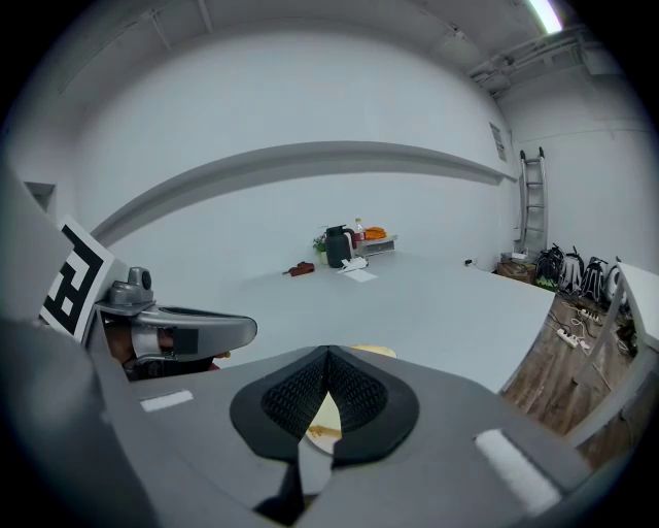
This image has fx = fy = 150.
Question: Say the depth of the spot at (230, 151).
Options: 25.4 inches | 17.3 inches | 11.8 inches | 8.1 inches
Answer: 25.4 inches

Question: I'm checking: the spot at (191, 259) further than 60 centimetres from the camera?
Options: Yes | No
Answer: Yes

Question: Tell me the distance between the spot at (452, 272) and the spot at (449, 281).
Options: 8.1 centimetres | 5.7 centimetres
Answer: 8.1 centimetres

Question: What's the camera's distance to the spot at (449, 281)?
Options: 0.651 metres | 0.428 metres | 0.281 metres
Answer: 0.428 metres

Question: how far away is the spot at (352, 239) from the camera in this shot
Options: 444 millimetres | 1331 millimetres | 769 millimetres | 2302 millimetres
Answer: 769 millimetres

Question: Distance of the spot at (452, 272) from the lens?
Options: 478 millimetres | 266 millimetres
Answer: 478 millimetres

